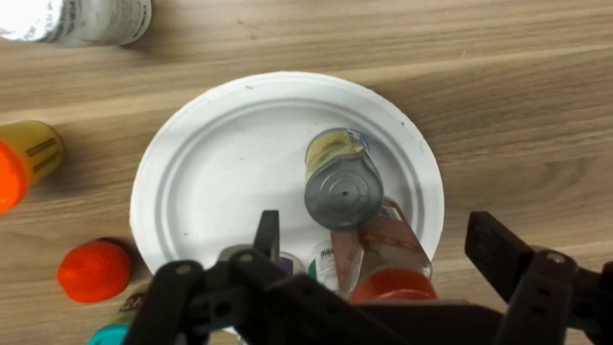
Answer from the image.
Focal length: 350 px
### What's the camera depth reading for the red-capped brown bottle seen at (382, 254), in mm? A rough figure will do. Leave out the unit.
186

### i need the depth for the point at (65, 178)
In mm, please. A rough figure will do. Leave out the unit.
251

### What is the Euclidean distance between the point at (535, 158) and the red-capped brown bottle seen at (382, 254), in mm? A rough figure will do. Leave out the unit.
153

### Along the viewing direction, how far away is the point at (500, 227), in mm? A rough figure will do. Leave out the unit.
138

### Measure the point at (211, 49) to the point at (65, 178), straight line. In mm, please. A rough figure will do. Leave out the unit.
142

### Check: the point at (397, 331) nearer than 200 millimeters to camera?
Yes

